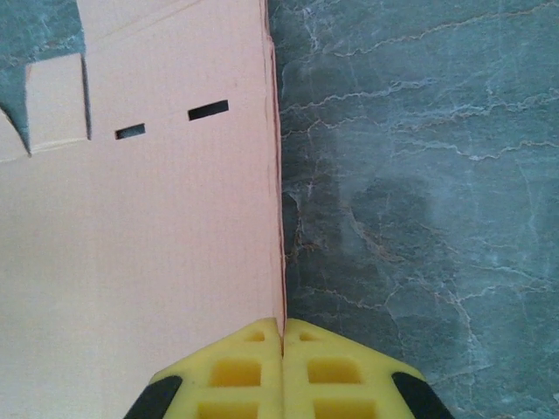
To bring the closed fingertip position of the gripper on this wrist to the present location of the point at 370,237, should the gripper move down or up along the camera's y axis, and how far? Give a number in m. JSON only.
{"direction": "up", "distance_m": 0.023}

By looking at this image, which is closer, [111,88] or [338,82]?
[338,82]

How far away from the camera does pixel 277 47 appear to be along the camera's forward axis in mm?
141

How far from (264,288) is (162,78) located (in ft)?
0.334

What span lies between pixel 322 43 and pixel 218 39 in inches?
1.71

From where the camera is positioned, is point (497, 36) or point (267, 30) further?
point (267, 30)

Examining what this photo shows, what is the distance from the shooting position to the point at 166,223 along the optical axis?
0.497 ft

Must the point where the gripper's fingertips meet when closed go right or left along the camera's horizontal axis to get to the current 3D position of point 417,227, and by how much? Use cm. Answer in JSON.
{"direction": "right", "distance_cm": 4.9}

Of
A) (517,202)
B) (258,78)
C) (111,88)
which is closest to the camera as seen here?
(517,202)

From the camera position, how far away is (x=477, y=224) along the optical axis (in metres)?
0.120

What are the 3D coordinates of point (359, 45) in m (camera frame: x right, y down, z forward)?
(0.030, -0.062, 0.131)

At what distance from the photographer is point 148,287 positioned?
15.5 centimetres

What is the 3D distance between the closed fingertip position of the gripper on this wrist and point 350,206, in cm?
5.9

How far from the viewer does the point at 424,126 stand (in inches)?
4.91

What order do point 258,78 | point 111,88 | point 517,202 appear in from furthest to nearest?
point 111,88 > point 258,78 > point 517,202

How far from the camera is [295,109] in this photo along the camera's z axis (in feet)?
0.454

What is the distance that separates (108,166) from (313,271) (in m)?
0.109

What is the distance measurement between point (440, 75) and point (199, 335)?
14.2 cm

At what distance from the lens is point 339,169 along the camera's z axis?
134 millimetres

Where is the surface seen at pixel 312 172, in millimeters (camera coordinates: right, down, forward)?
(12, -14, 137)

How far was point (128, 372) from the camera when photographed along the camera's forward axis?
0.160 meters

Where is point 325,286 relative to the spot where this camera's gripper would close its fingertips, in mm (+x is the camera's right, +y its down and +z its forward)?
(16, -3, 42)

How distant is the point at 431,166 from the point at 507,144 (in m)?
0.025

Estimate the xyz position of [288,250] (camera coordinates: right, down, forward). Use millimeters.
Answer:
(2, 18, 139)

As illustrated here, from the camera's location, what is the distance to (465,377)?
12.1 centimetres

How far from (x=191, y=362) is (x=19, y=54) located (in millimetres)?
203

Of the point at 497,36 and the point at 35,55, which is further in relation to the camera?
the point at 35,55
